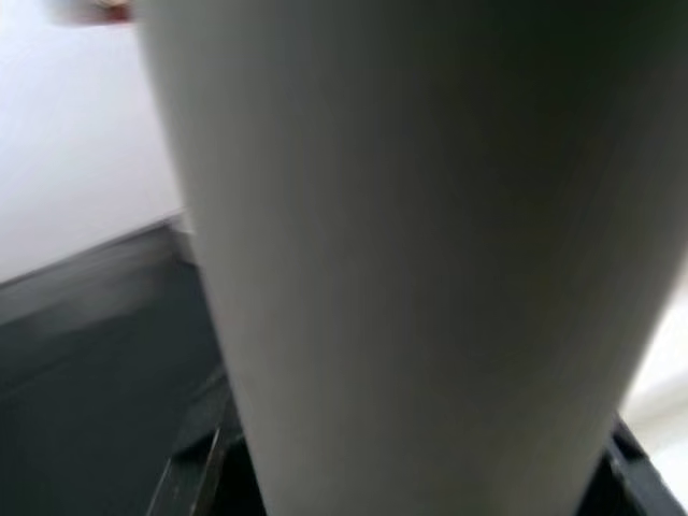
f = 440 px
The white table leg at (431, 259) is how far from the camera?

6.5 centimeters

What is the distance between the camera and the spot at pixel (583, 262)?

6.6 centimeters

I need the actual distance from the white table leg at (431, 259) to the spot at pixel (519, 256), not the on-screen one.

1.3 centimeters

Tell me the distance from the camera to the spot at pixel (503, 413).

7.6 centimeters

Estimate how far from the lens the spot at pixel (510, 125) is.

6.3 centimeters

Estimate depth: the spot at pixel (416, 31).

6.2 centimeters

